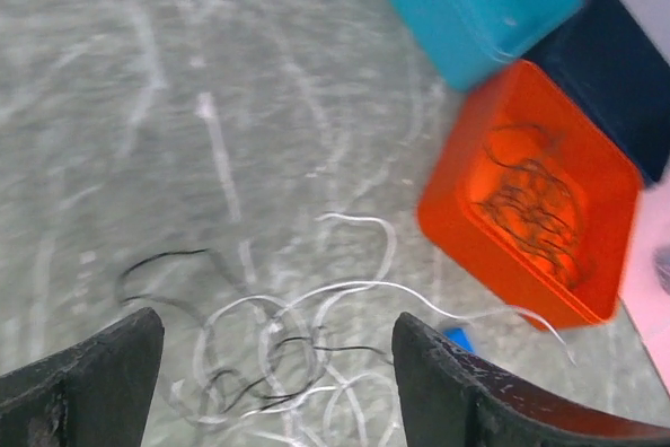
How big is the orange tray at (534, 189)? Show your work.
True span ≈ 19.8 cm
Opposite edges: (454, 129), (623, 268)
Span in pixels = √((623 − 454)² + (268 − 129)²) = 219 px
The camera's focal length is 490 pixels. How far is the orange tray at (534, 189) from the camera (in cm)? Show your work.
Distance = focal length × true span / span in pixels = 490 × 19.8 / 219 = 44.3 cm
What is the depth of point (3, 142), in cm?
28.7
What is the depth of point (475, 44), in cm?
42.8
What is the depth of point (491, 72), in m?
0.44
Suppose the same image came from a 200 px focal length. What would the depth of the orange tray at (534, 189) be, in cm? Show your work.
Distance = focal length × true span / span in pixels = 200 × 19.8 / 219 = 18.1 cm
